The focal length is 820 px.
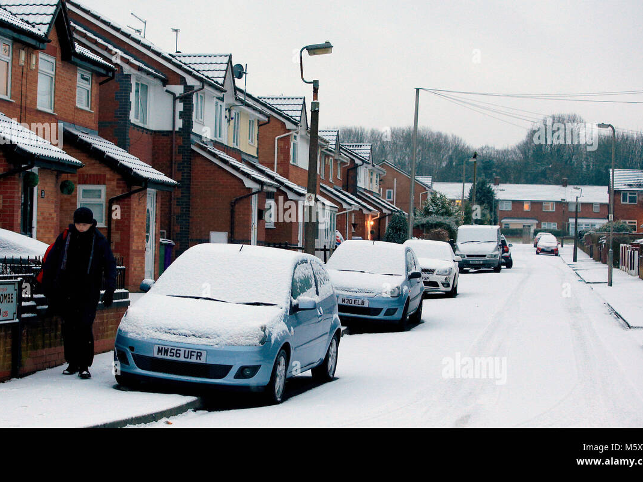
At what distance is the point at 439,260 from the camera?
25.7 meters

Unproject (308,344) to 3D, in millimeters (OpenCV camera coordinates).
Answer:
(-152, 1189, 9461)

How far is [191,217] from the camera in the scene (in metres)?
28.8

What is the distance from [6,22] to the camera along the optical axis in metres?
17.1

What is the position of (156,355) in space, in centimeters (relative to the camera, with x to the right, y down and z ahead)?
(-164, 114, 812)

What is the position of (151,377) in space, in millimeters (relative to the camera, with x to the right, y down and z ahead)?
(-1698, 1369, 8172)

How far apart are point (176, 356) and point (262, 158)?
32.1 m

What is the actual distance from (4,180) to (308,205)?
250 inches

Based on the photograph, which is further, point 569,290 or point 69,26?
point 569,290

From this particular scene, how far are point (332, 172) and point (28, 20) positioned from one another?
35.1 m

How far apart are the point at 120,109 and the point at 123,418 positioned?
755 inches

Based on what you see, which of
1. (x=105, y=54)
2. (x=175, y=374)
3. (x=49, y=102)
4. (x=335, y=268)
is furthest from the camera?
(x=105, y=54)

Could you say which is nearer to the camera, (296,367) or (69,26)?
(296,367)

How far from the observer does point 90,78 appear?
22478mm

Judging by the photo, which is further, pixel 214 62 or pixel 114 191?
pixel 214 62

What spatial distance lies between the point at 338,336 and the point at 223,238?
1796 cm

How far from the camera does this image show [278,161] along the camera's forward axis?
132 feet

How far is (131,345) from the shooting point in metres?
8.24

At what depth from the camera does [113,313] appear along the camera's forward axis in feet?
37.2

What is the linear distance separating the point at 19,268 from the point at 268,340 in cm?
341

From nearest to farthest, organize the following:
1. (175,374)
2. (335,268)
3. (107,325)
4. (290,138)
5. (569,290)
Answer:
(175,374) < (107,325) < (335,268) < (569,290) < (290,138)

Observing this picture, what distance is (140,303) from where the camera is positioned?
28.7 ft

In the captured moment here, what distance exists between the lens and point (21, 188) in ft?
54.2
